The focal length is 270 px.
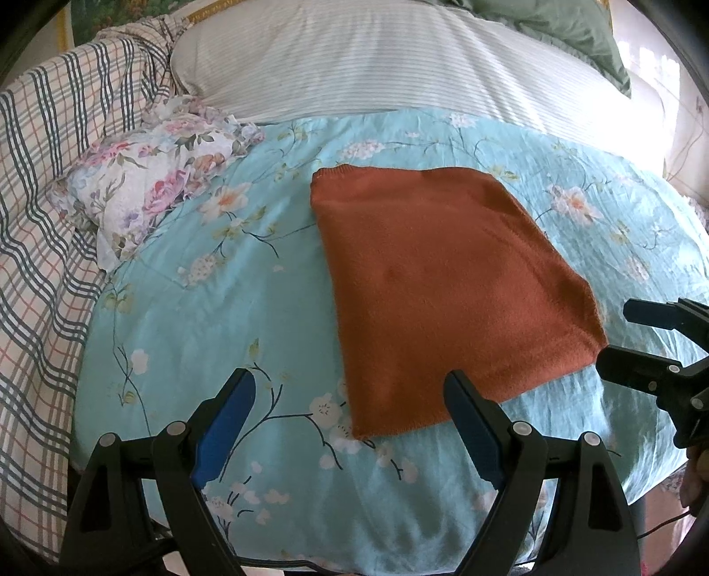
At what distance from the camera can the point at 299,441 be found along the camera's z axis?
0.173 meters

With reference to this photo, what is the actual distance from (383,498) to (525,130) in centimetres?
68.3

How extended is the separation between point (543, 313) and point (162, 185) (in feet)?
1.880

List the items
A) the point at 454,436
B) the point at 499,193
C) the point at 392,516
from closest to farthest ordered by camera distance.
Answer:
the point at 392,516, the point at 454,436, the point at 499,193

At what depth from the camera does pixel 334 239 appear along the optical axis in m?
0.253

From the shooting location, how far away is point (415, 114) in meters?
0.460

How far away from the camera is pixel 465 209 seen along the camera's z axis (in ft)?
0.870

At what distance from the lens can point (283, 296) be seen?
0.856 ft

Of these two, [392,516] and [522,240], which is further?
[522,240]

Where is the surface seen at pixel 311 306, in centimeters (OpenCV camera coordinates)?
(-3.4, 0.8, 25.0)

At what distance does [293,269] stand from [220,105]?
53.6 cm

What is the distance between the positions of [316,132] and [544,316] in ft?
1.642

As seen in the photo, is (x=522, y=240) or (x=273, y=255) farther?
(x=273, y=255)

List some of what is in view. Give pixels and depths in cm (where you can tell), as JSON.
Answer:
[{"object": "rust-orange folded cloth", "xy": [448, 283], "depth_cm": 20.9}, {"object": "white striped pillow", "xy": [377, 58]}, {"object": "green cushion", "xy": [571, 31]}, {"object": "floral pillow", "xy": [146, 186], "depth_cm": 35.0}, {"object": "plaid blanket", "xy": [48, 177]}]

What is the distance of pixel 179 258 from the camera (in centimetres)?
31.8

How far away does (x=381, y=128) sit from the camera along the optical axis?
1.465 ft

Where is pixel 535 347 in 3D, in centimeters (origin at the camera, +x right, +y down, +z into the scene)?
(14.5, 3.9, 17.4)

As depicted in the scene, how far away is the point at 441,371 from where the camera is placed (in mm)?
172
